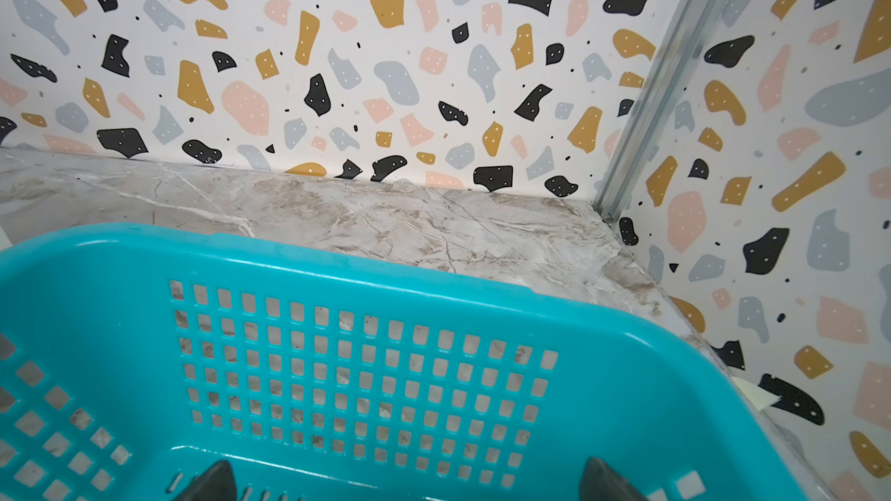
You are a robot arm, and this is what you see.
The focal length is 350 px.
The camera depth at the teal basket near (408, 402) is 15 centimeters.
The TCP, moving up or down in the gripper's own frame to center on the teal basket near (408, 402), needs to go 3 centimeters down.
